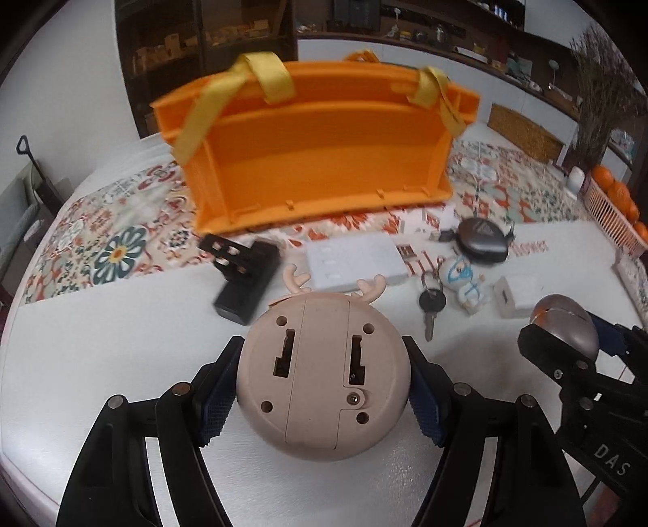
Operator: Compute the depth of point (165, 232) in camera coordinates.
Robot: It's roughly 24.4 centimetres from the lens.
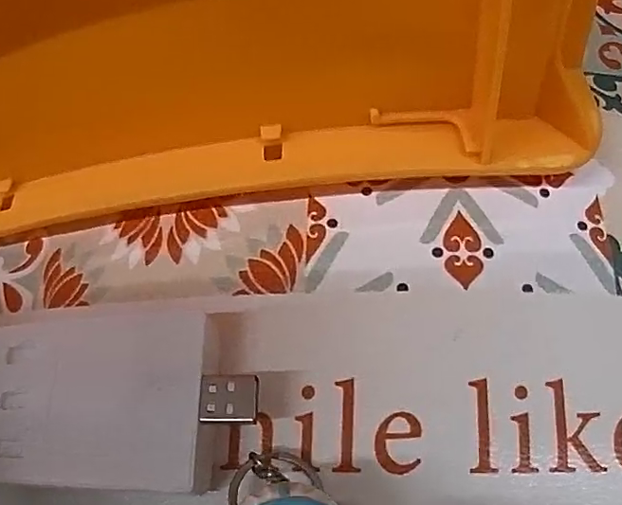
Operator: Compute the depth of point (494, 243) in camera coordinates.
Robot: It's roughly 16.8 centimetres from the lens.
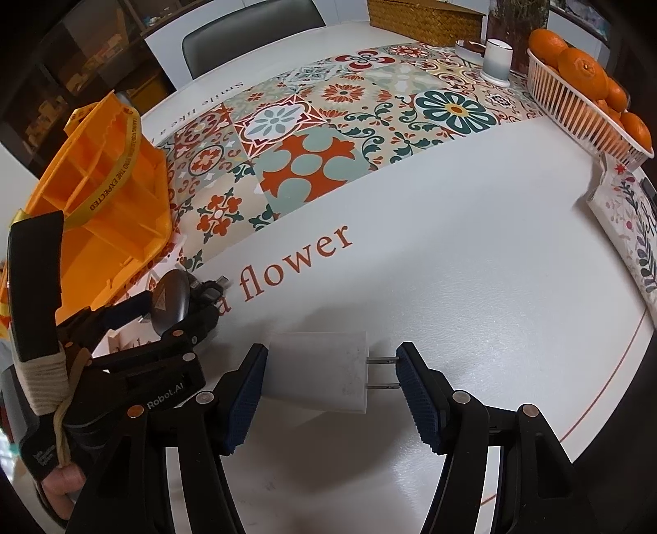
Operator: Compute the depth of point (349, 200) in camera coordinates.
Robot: It's roughly 19.0 centimetres from the lens.
